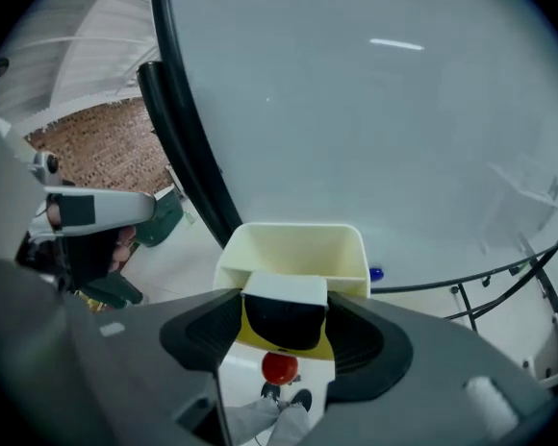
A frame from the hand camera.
Operator: camera to point (256, 225) longer than camera to point (215, 262)?
Robot: no
Operator: How far away from the viewer does point (299, 222) sit in centimetres?
Robot: 13.8 centimetres
Operator: How far into the scene is point (262, 244), counting from the camera in centimetres?
Robot: 15.3 centimetres
Operator: Tell me if point (230, 229) is farther away than point (328, 220).
Robot: yes
Operator: Measure how far point (262, 244) and point (328, 220) are from each other. Measure in centimetres.
Robot: 7.3 centimetres
Operator: Measure the straight-line distance from point (230, 229) to point (299, 222). Measure in centimetres.
Robot: 7.7 centimetres
Operator: Depth estimate for point (317, 219), please. Measure in centimetres.
Robot: 13.2 centimetres
Operator: How far is it from point (317, 219) over to point (256, 225) in centimetres?
Robot: 6.0 centimetres
